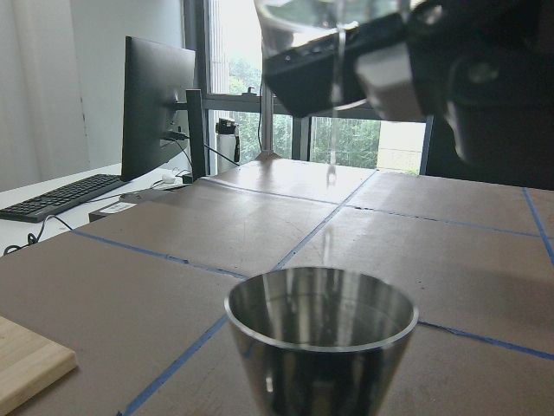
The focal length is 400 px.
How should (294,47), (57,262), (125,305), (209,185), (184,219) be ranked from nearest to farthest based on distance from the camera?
(294,47) < (125,305) < (57,262) < (184,219) < (209,185)

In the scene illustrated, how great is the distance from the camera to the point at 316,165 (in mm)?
1319

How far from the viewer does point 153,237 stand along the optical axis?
722 millimetres

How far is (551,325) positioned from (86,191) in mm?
1232

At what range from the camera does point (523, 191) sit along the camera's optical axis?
3.511 ft

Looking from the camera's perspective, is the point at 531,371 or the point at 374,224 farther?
the point at 374,224

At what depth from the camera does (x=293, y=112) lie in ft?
0.403

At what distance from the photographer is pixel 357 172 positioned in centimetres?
124.1

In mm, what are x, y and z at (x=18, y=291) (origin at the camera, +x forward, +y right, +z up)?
(535, -345, -109)

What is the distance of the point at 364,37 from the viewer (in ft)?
0.325

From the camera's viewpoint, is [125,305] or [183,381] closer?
[183,381]

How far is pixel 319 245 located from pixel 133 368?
15.22 inches

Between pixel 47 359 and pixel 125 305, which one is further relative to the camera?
pixel 125 305

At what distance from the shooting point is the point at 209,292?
0.550 metres

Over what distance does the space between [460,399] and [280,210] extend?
0.565 metres

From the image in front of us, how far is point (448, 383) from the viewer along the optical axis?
1.300 feet

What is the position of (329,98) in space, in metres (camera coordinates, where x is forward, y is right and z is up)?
(0.114, 0.015, 0.032)

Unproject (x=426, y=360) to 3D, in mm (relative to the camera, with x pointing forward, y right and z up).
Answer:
(427, 158, -160)

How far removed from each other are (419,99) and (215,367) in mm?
378

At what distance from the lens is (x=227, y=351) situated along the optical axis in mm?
434

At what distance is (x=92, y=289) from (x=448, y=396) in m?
0.451

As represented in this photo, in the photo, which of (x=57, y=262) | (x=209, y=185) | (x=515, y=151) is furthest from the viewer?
(x=209, y=185)

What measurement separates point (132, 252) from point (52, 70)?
198.1 centimetres
